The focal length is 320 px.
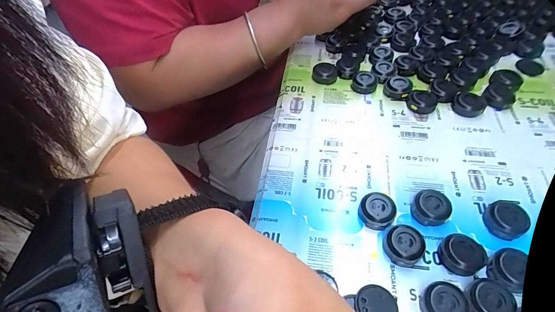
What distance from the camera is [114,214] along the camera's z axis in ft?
0.398

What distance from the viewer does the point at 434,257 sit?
0.808 feet

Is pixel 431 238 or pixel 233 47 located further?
pixel 233 47

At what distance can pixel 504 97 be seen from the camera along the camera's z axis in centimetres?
34.0

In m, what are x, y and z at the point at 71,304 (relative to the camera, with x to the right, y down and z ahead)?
(-0.068, 0.049, 0.104)

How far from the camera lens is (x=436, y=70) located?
0.372 m

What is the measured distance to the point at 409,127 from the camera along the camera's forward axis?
334mm

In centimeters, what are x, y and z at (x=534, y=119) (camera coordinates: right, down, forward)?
(26.9, -3.9, 32.9)

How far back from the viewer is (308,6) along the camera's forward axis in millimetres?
365

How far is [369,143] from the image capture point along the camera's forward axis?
32.0cm

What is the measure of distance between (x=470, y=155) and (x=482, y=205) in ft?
0.183

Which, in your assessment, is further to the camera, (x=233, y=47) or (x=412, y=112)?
(x=233, y=47)

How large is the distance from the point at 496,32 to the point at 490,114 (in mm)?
152

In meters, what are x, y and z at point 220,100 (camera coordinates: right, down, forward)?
(-0.094, -0.091, 0.518)

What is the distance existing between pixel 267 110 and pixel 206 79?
0.615 feet

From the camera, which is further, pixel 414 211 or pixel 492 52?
pixel 492 52

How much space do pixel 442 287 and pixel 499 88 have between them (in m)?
0.245

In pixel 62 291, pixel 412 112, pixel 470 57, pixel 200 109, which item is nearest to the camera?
pixel 62 291

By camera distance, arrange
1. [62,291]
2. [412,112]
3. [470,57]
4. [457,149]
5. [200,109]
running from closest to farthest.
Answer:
[62,291], [457,149], [412,112], [470,57], [200,109]

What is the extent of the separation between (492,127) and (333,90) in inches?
6.74

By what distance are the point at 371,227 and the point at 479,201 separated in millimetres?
101

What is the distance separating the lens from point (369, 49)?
410 mm

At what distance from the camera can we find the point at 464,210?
0.270 metres
